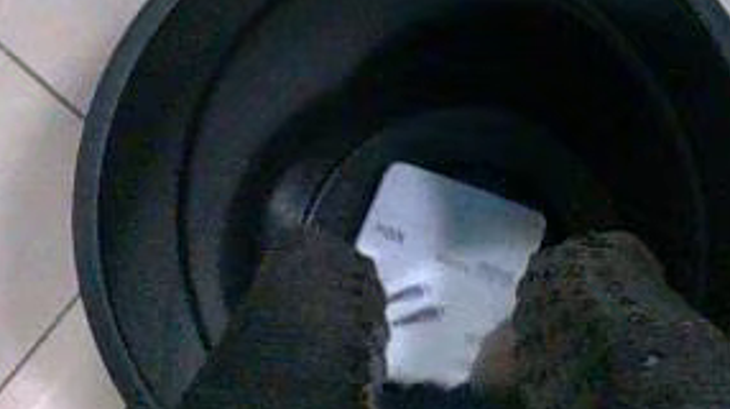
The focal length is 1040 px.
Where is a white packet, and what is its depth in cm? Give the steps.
Position in the image: (450, 256)
Endpoints: (389, 379), (472, 184)
Span in the image = sqrt((472 - 389)^2 + (379 - 184)^2) = 212 px
True span: about 12.0 cm
Depth = focal length * true span / span in the image = 1040 * 12.0 / 212 = 58.9 cm
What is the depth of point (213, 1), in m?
0.409
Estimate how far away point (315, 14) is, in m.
0.457
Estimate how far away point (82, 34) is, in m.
0.681
